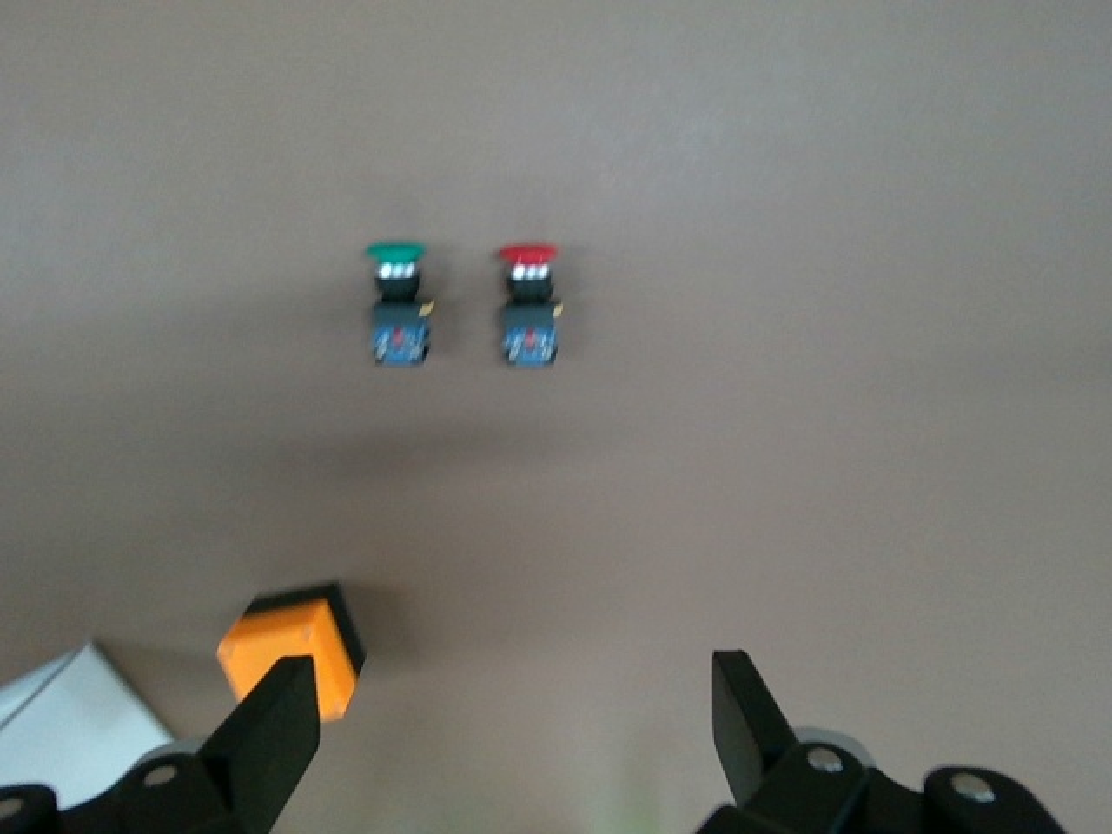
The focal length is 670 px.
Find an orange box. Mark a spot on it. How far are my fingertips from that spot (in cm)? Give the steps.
Where the fingertips would meet: pixel (515, 664), depth ≈ 16.4 cm
Orange box: pixel (275, 629), depth ≈ 48.0 cm
Forward = object depth − fingertip depth = 48.0 − 16.4 = 31.6 cm
Right of the fingertips ≈ -19.4 cm
Down from the fingertips ≈ 9.1 cm
Total distance = √(forward² + right² + down²) = √(31.6² + (-19.4)² + 9.1²) = 38.2 cm
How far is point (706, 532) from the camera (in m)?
0.524
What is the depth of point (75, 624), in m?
0.538
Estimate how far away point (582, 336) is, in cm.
47.6
